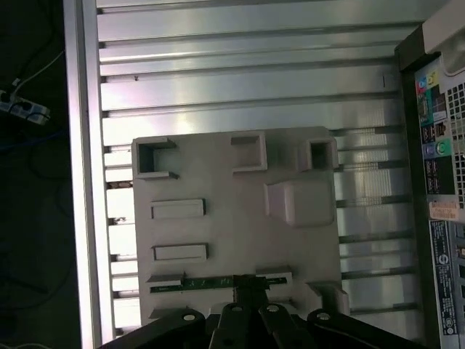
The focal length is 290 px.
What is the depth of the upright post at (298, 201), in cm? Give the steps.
Actual size ≈ 2.8 cm
Opposite edges: (297, 180), (301, 227)
Size in pixels = √((301 − 297)² + (227 − 180)²) = 47 px
Depth = focal length × actual size ÷ size in pixels = 290 × 2.8 ÷ 47 = 17.3 cm
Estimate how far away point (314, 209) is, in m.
0.17
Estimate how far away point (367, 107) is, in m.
0.32
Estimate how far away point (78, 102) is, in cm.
31.8
